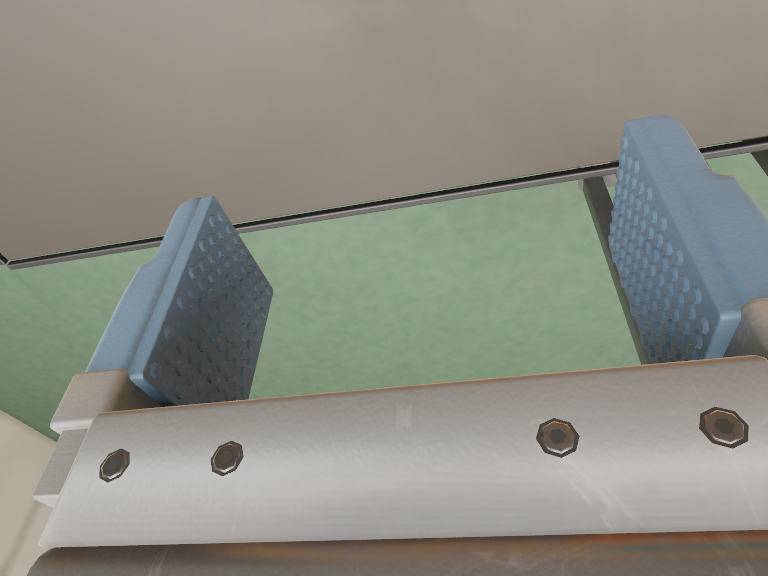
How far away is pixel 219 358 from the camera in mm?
119

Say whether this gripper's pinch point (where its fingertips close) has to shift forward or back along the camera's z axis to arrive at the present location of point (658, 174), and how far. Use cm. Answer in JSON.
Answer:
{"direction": "back", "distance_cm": 3.6}

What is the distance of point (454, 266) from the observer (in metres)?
1.572

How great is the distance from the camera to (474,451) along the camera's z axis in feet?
0.201

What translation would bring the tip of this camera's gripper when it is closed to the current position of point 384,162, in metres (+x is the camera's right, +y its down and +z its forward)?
(-0.008, -0.088, 0.296)

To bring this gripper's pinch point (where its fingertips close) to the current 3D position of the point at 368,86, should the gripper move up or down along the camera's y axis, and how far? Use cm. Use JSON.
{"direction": "up", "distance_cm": 13.2}

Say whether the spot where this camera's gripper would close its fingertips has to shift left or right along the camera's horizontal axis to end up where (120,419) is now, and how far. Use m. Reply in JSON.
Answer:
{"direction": "left", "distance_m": 0.049}

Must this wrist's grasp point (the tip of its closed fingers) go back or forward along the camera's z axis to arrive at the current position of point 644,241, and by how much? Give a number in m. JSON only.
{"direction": "back", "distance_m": 0.029}

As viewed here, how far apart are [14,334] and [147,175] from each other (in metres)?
1.975

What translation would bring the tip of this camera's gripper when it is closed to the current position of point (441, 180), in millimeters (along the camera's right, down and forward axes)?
(41, -76, 308)

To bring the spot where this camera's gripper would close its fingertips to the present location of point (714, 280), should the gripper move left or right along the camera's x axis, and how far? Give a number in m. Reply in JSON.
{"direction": "right", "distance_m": 0.041}

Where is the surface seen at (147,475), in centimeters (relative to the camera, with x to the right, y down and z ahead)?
(-3.3, 2.6, 7.0)

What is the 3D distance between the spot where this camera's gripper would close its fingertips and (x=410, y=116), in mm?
287

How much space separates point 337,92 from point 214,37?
92 millimetres

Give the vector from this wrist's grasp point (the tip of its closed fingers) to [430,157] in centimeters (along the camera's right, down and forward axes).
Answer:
(3.0, -9.1, 29.0)

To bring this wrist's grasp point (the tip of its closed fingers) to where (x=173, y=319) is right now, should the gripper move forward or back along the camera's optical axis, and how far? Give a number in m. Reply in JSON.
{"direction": "back", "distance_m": 0.026}

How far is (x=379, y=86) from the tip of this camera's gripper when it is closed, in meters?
0.278

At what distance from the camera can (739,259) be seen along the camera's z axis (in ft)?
0.252

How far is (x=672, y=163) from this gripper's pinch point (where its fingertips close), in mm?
58

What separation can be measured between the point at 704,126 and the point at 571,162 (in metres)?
0.098
